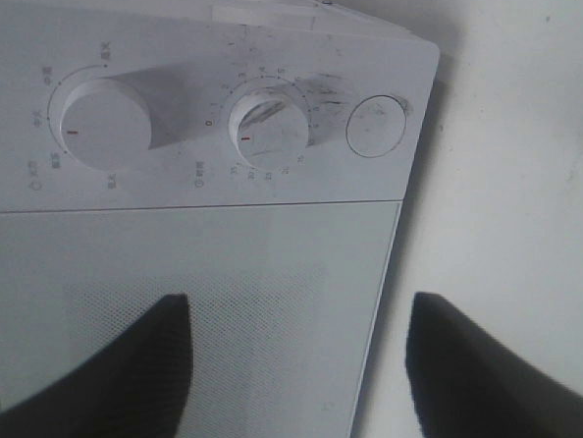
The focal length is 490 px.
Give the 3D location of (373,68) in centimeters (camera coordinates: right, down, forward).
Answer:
(4.2, -7.7, 24.9)

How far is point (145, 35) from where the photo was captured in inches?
8.33

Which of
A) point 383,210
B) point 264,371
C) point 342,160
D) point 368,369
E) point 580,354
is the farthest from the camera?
point 368,369

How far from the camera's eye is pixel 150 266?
26.8 cm

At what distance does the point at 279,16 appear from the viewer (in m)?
0.264

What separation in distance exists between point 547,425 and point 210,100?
200mm

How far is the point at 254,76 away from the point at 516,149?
12.9 centimetres

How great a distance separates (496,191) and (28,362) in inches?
10.32

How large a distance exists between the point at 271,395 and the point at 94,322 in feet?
0.433

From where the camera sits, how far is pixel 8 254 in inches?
9.49

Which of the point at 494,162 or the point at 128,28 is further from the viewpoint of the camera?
the point at 494,162

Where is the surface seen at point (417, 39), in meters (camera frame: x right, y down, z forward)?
(0.066, -0.093, 0.253)

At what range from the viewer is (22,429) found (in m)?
0.066

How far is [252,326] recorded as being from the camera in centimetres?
31.0

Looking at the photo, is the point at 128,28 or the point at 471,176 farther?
the point at 471,176

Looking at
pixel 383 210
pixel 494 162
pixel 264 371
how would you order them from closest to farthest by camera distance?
pixel 494 162 → pixel 383 210 → pixel 264 371

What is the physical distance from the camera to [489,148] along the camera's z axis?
0.250 metres

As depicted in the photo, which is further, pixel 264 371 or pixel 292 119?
pixel 264 371

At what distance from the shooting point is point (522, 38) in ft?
0.741

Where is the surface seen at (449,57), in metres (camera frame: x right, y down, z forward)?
(0.090, -0.092, 0.278)

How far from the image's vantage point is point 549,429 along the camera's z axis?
6.5cm

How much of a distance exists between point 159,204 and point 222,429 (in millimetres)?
177

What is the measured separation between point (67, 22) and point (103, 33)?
0.014 metres
